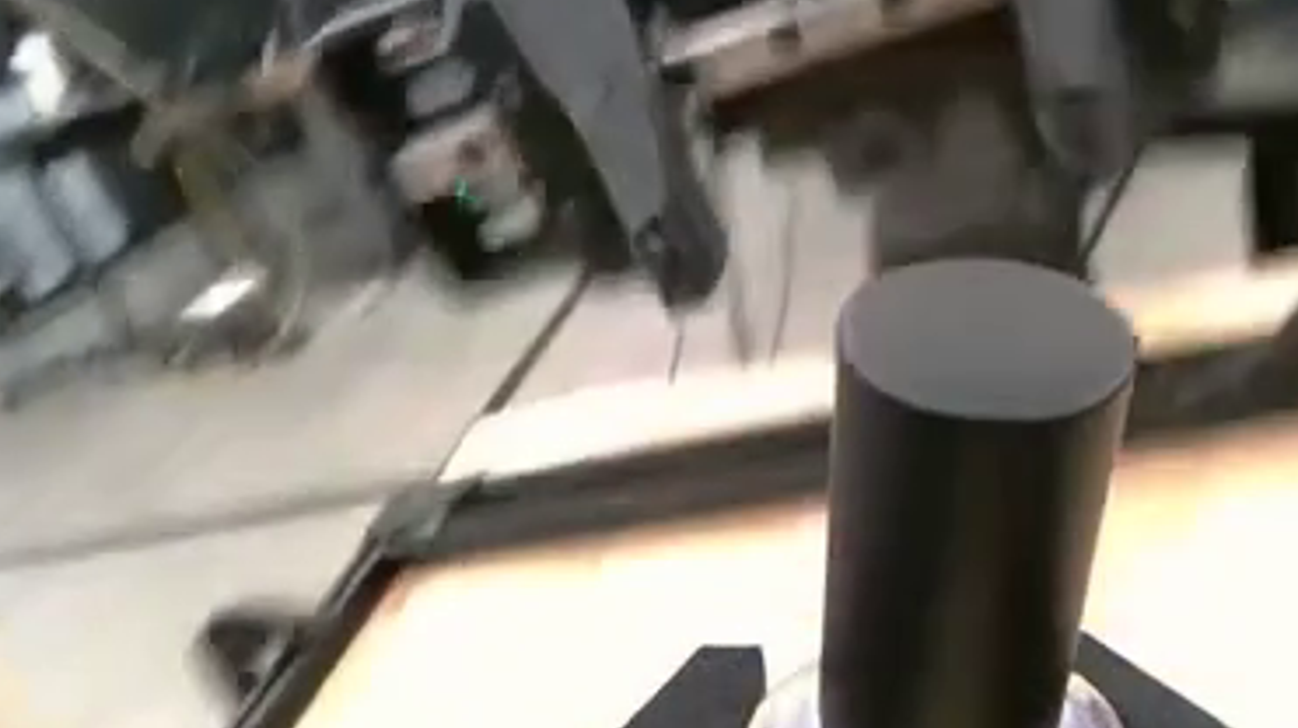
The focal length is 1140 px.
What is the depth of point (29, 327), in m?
4.566
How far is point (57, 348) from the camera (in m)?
4.527
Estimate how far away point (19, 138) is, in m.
4.066
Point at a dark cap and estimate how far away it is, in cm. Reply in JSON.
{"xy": [988, 351], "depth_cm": 6.5}
